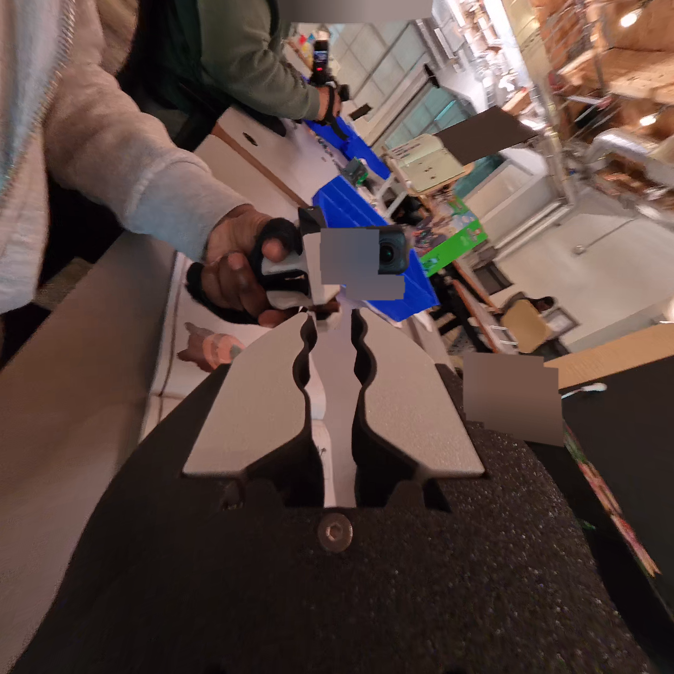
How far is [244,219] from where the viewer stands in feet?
0.736

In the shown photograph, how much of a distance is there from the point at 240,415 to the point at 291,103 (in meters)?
0.868

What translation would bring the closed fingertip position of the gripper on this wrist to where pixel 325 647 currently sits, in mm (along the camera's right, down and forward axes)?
(0, 52, -105)

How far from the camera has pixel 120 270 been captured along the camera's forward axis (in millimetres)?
252

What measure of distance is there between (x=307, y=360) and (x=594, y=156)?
5.566 m

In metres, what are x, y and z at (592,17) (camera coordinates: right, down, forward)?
(2.758, -3.447, 3.053)

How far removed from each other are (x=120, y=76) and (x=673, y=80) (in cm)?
478.8

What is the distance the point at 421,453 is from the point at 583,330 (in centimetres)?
547.5

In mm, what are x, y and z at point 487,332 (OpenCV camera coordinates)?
(1012, -29, 1899)

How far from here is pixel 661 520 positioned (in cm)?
27.6

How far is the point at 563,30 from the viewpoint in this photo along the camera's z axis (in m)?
3.502

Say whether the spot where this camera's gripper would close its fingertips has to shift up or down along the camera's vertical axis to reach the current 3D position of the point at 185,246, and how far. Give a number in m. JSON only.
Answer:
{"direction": "up", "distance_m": 0.066}

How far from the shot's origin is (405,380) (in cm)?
8.7

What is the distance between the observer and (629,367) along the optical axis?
355 mm

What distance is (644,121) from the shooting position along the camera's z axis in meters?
3.456

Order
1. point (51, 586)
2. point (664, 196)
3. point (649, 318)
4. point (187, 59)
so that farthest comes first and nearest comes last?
point (649, 318), point (664, 196), point (187, 59), point (51, 586)

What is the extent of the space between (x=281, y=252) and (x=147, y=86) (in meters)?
0.896

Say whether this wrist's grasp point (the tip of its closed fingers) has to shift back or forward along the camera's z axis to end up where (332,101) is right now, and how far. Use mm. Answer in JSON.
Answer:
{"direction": "forward", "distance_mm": 635}

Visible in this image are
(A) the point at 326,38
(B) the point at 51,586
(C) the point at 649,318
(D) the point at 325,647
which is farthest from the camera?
(C) the point at 649,318

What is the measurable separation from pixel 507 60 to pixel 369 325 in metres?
6.162

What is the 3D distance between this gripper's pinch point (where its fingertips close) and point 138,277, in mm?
221

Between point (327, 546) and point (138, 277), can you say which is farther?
point (138, 277)

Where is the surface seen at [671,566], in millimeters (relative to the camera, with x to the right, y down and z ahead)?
(307, 211, 260)

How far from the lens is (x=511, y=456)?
0.066 metres

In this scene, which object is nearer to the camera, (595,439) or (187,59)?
(595,439)

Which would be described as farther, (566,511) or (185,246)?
(185,246)

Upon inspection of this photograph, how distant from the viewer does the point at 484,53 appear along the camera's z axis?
4740 mm
